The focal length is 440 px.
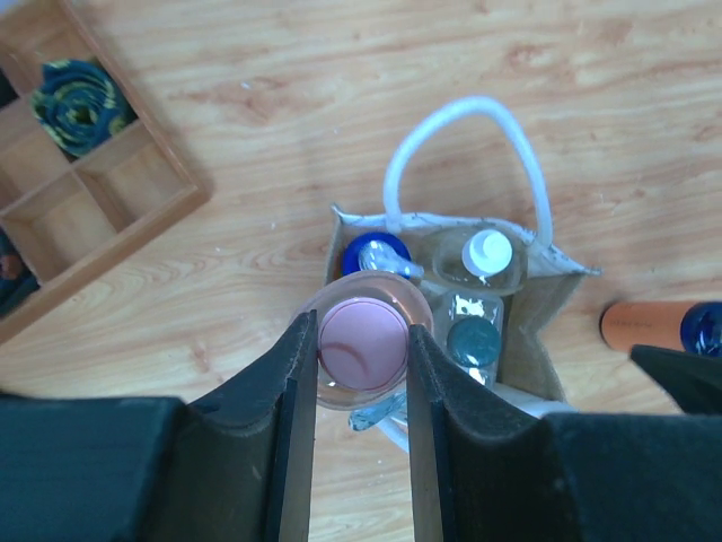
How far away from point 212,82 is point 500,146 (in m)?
0.330

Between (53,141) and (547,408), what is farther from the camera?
(53,141)

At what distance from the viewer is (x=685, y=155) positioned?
0.504 meters

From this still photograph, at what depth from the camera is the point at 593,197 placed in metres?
0.496

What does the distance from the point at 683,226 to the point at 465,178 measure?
0.843 feet

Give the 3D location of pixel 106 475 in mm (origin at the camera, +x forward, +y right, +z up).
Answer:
(32, -19, -15)

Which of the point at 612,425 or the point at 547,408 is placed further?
the point at 547,408

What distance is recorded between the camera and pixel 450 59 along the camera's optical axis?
50.0cm

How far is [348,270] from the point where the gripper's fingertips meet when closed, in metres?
0.190

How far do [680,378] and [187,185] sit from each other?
45.8cm

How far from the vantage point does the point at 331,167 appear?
486 millimetres

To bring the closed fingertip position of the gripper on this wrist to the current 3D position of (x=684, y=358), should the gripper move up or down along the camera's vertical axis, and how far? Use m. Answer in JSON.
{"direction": "down", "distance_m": 0.023}

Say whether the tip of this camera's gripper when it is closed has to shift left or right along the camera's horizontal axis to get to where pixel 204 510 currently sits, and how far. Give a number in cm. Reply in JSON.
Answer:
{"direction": "left", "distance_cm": 1.8}

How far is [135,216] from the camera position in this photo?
1.540 ft

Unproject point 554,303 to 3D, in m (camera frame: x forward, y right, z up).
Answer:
(0.345, 0.146, -0.022)

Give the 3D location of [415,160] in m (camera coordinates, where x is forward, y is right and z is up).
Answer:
(0.490, 0.053, 0.127)

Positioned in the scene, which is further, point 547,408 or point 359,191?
point 359,191

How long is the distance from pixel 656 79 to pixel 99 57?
607 mm

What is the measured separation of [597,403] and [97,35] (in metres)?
0.687

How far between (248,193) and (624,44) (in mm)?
468

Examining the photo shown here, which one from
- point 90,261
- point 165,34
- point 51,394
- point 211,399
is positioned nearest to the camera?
point 211,399

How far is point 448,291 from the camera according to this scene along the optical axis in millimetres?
328

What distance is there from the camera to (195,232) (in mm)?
475

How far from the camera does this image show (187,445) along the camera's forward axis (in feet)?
0.144

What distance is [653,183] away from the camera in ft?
1.640

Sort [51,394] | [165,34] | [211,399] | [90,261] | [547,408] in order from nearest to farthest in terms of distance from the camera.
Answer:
[211,399], [547,408], [90,261], [51,394], [165,34]

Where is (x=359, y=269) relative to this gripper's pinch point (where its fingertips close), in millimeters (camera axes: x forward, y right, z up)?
(185, -6, 23)
